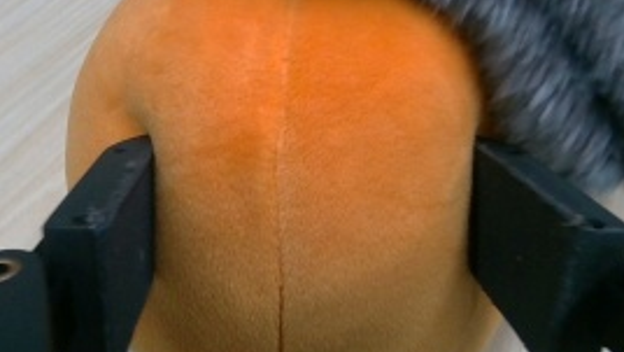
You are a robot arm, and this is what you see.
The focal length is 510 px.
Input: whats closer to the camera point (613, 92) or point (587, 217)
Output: Point (587, 217)
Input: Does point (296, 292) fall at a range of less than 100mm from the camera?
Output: Yep
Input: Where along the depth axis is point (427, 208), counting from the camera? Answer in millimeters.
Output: 81mm
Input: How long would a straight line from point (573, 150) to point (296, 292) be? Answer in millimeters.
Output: 58mm
